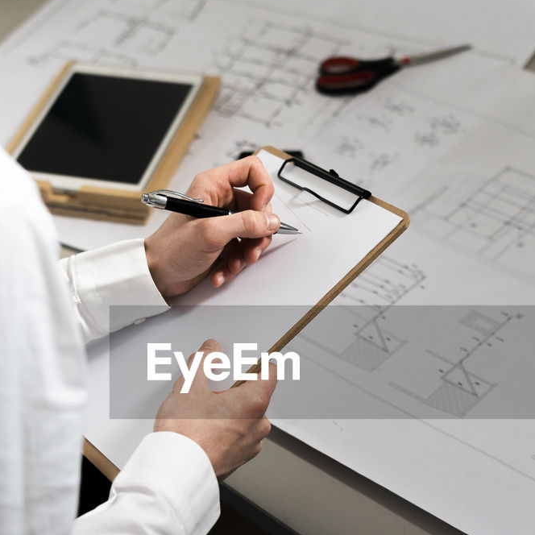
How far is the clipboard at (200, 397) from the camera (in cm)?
74.5
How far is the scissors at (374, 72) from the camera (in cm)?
104.5
